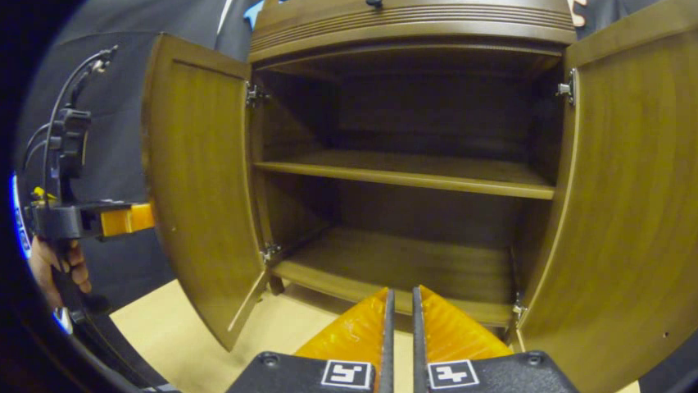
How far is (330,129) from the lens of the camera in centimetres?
68.2

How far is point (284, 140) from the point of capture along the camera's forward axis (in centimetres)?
55.1

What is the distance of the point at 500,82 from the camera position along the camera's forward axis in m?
0.460

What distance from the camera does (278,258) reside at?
0.624 meters

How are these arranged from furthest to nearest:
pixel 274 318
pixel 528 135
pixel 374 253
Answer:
pixel 374 253, pixel 274 318, pixel 528 135

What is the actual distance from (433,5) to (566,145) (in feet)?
0.935

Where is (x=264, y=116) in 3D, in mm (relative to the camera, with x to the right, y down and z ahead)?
(-177, -177, 488)

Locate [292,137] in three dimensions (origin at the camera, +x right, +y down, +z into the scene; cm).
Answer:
(-13.1, -14.7, 56.8)

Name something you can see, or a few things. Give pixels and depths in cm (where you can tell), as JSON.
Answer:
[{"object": "bottom board", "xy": [401, 263], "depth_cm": 63.6}, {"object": "light wooden floor", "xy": [171, 322]}]

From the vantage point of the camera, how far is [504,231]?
612mm

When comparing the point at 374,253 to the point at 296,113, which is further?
the point at 374,253

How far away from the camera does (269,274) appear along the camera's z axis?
59.5 centimetres

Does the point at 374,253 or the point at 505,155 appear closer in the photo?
the point at 505,155

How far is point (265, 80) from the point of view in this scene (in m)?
0.464

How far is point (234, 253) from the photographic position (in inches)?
16.77

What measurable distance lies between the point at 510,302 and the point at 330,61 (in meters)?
0.655

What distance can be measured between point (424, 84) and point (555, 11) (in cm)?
38.1

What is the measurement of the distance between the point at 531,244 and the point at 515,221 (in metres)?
0.225
